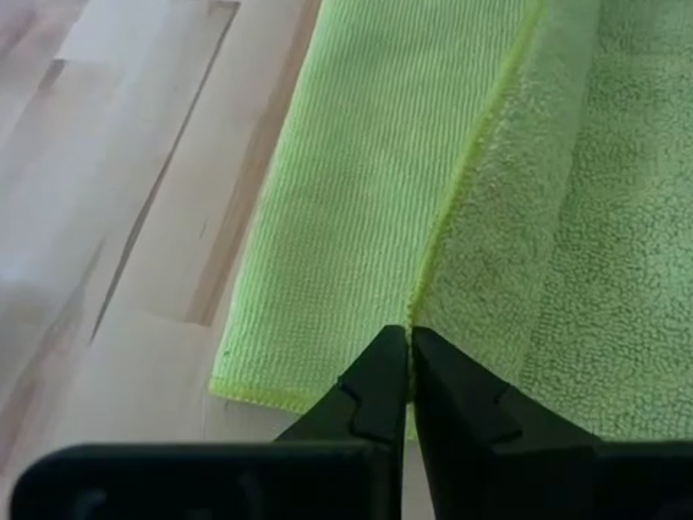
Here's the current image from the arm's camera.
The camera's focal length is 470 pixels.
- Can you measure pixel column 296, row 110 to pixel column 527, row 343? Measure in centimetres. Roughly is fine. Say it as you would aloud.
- twelve centimetres
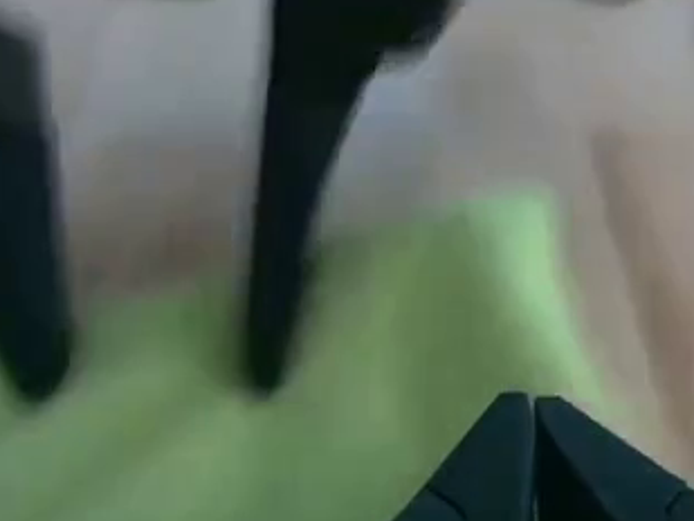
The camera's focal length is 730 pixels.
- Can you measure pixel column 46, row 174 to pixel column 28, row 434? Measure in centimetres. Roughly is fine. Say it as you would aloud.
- five centimetres
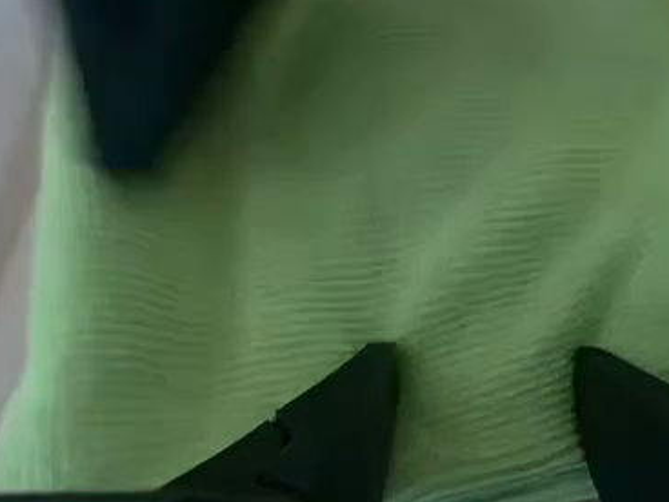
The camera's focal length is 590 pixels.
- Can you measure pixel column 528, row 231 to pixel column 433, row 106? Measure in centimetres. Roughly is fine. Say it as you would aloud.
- four centimetres
